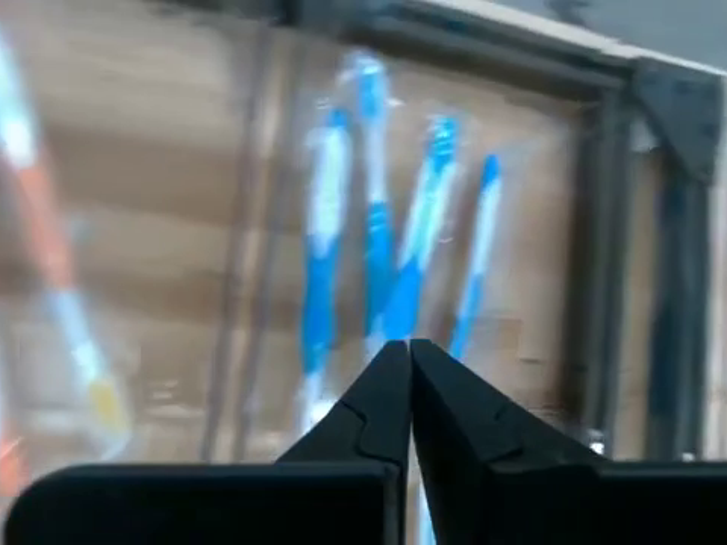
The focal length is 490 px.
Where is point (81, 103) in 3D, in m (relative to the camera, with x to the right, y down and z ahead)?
(-0.117, -0.070, 0.203)

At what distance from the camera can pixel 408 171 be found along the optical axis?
0.23 m

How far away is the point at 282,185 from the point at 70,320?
0.335ft

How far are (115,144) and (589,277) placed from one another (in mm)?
227

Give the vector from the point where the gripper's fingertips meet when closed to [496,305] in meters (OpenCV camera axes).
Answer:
(0.054, -0.002, 0.134)

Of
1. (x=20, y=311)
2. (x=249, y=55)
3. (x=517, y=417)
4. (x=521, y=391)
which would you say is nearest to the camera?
(x=517, y=417)

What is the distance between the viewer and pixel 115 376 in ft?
0.65

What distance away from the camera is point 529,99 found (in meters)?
0.26

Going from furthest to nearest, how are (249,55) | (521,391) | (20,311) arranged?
(521,391) > (249,55) > (20,311)

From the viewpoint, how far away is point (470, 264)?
0.788 ft

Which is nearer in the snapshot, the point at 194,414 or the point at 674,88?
the point at 194,414

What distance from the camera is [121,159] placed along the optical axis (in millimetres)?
205

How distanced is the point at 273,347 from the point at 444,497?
0.488ft

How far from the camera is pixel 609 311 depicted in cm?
24.2

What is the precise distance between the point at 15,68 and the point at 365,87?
0.473 feet

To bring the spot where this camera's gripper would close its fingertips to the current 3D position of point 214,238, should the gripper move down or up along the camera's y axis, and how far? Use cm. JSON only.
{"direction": "up", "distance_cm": 3.3}

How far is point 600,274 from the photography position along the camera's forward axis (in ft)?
0.80

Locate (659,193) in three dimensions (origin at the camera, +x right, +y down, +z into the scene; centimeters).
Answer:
(15.7, -4.2, 25.8)

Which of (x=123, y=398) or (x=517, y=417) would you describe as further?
(x=123, y=398)

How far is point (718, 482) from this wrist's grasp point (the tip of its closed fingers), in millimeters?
76

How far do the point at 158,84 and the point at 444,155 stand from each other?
132mm

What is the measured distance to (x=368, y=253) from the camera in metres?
0.22

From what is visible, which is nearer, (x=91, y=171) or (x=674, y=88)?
(x=91, y=171)

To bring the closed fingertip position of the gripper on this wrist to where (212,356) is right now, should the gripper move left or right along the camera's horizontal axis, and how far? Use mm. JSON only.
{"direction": "left", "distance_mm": 75}

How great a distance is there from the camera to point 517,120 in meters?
0.25

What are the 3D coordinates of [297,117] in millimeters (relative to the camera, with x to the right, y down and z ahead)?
(-30, -70, 223)

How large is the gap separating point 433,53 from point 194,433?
203 millimetres
